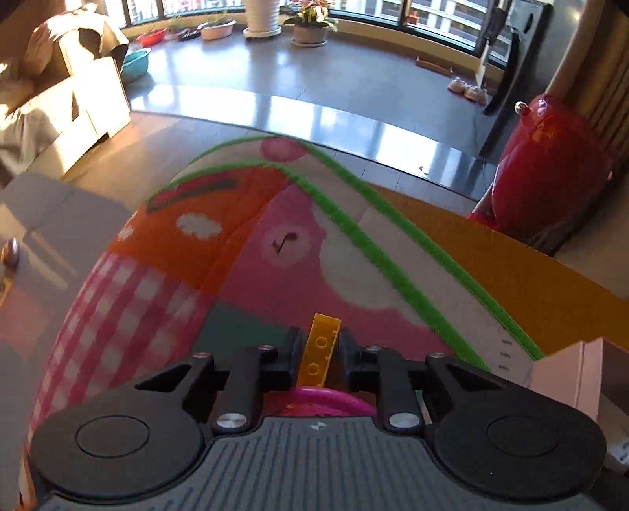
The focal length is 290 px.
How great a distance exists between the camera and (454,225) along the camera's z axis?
0.23m

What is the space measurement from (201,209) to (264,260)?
0.231 feet

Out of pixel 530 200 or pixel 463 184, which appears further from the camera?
pixel 463 184

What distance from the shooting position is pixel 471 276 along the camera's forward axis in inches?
7.97

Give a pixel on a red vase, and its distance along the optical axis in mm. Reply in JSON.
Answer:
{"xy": [546, 165], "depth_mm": 460}

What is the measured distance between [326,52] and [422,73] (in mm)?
686

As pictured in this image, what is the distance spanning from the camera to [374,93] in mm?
1401

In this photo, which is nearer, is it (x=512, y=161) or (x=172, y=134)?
(x=512, y=161)

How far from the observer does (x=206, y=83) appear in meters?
1.41

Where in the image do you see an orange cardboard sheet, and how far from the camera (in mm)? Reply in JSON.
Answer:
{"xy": [511, 267], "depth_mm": 210}

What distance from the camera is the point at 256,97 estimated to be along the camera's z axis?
1320mm

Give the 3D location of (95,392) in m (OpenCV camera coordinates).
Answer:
(-0.147, 0.083, 0.136)

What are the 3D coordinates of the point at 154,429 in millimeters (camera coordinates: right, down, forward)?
(-35, 34, 47)

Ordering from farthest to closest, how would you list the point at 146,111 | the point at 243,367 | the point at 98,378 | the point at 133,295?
the point at 146,111
the point at 133,295
the point at 98,378
the point at 243,367

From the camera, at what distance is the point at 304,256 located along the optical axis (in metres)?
0.20

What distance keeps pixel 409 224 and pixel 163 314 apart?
0.19 metres

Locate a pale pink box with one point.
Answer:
(582, 374)

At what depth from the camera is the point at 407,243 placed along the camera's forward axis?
20.9 cm

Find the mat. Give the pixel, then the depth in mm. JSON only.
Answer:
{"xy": [274, 244], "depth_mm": 197}

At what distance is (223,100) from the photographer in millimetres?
1303

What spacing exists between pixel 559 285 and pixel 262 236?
0.27 metres
